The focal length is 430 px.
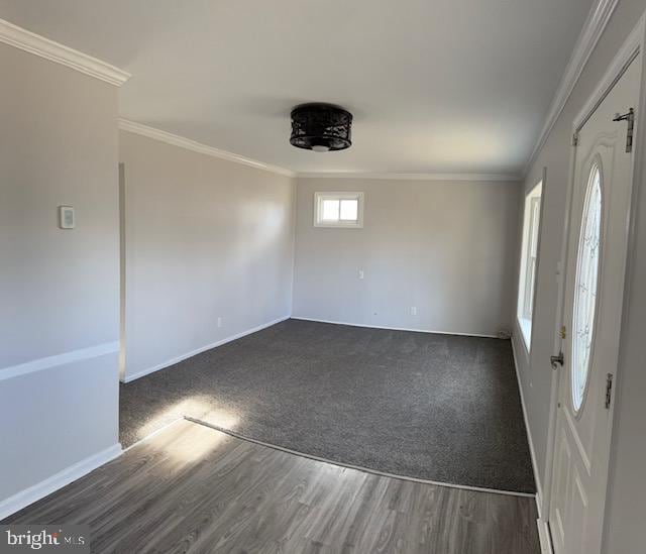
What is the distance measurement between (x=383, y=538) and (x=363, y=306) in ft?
16.1

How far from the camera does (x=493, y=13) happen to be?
5.77ft

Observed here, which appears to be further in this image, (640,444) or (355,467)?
(355,467)

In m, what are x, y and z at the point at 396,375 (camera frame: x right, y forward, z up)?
(0.78, 4.58, -1.05)

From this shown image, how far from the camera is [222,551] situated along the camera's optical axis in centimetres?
201

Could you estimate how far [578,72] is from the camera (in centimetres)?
209

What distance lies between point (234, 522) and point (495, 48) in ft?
8.82

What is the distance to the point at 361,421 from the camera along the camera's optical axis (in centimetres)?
343

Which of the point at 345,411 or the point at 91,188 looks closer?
the point at 91,188

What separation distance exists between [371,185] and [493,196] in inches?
70.3

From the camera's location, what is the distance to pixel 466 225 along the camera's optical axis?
6.38m

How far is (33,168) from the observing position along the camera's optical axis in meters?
2.22

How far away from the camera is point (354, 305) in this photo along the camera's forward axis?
7.00 m

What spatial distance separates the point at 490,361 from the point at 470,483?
284 centimetres

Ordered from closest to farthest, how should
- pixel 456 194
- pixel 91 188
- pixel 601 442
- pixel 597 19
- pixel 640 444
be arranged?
pixel 640 444
pixel 601 442
pixel 597 19
pixel 91 188
pixel 456 194

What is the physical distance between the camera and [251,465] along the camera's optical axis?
9.05ft

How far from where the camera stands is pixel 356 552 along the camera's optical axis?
2.02m

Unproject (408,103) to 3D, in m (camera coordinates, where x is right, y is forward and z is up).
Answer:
(0.58, 2.96, 1.19)

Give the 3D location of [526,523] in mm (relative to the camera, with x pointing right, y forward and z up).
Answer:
(1060, 2252, -1283)

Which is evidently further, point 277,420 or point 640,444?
point 277,420

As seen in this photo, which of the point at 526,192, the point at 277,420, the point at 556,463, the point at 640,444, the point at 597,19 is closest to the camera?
the point at 640,444

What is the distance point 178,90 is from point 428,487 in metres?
2.98

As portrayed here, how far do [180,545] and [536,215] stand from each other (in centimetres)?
455
